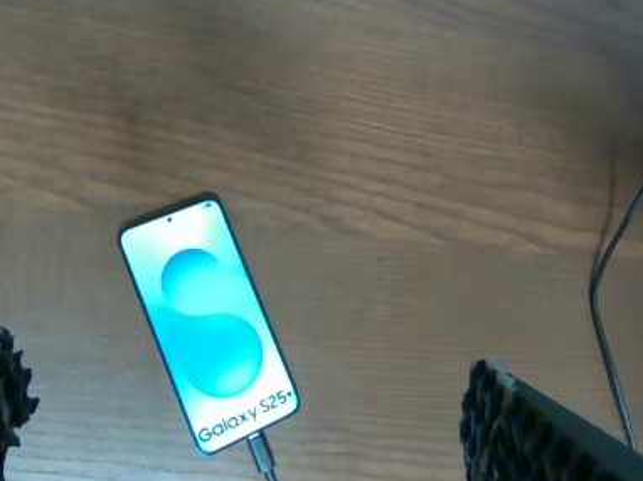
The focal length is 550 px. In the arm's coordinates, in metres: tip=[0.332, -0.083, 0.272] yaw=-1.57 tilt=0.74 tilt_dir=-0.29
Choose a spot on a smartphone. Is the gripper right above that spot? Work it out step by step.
Smartphone: at (221, 355)
Where the gripper would land: (136, 356)
Offset right in the image ≈ 0.055 m
Offset up in the image ≈ 0.001 m
Image right, in the arm's axes = (cos(yaw), sin(yaw)) = (cos(-1.57), sin(-1.57)) = (0.001, -1.000)
Image up, in the arm's axes = (-sin(yaw), cos(yaw)) = (1.000, 0.001)
Move = offset right · image right + offset up · image up = 0.055 · (0.001, -1.000) + 0.001 · (1.000, 0.001) = (0.001, -0.055) m
Target = tip + move = (0.332, -0.083) + (0.001, -0.055) = (0.333, -0.138) m
Length of the move = √(0.001² + (-0.055)²) = 0.055 m
Lined up (within 0.02 m)? 0.055 ≥ 0.02, so no
